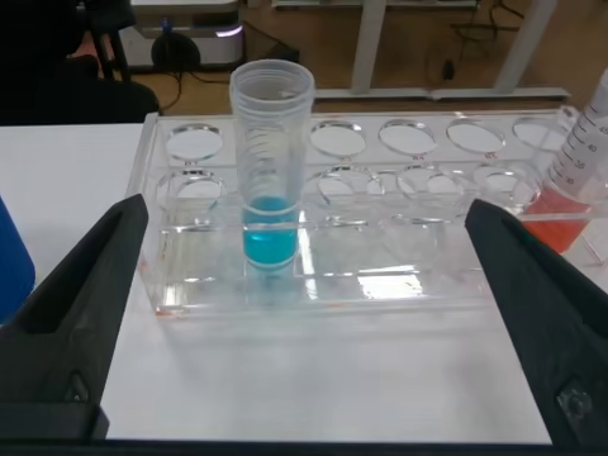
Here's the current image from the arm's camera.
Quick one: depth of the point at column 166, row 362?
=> Estimated at 196mm.
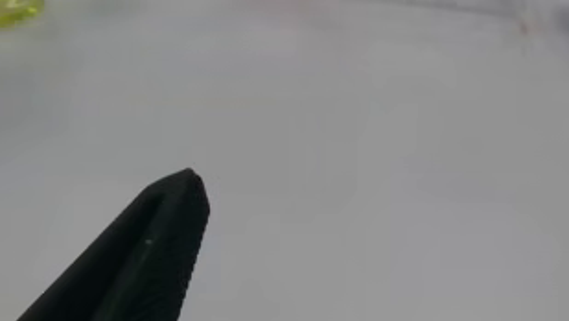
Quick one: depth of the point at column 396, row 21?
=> Estimated at 489mm.
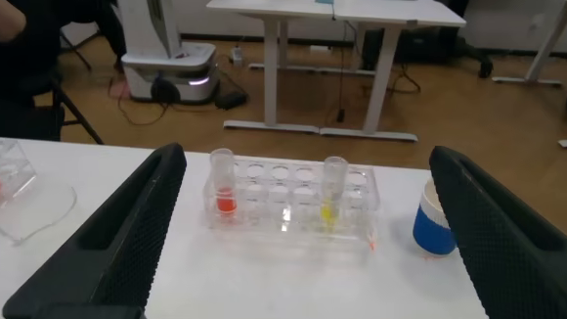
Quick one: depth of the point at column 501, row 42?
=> Estimated at 3114mm.
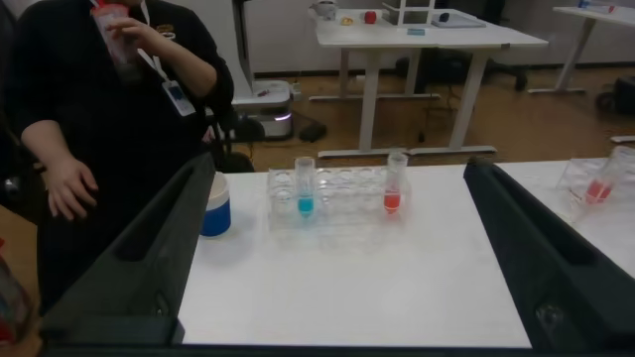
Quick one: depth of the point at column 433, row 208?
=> Estimated at 586mm.
